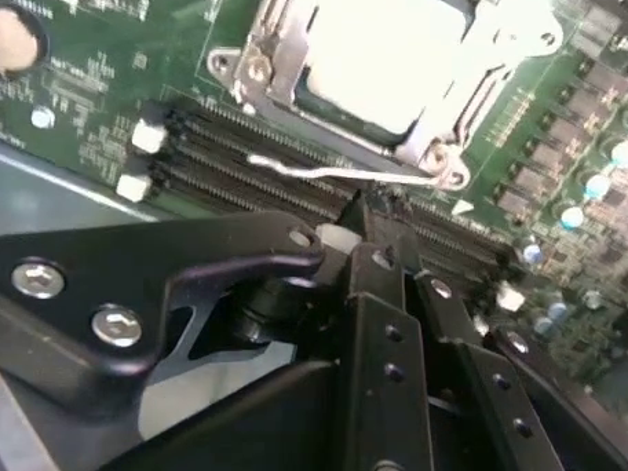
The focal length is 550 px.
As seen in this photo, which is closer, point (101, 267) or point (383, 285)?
point (101, 267)

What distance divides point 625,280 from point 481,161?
0.279ft

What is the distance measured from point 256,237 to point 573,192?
0.148 m

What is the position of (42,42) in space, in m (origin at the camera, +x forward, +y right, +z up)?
(0.186, -0.090, 0.064)

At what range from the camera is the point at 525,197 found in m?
0.200

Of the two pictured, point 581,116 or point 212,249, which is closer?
point 212,249

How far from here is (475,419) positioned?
3.29 inches

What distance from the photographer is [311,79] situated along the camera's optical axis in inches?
7.13

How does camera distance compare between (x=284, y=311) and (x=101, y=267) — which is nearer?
(x=101, y=267)

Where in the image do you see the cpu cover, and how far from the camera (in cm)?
(270, 14), 17.4 cm

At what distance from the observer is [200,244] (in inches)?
3.70

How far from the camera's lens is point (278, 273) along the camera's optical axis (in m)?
0.104

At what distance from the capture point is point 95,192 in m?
0.210

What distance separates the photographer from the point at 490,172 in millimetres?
202

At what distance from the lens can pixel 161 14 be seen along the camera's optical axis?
0.599 feet

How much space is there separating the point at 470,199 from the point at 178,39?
0.390 feet

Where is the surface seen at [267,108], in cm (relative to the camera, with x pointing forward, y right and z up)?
(19.0, -1.6, 4.4)

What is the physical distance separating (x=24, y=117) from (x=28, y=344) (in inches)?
6.47
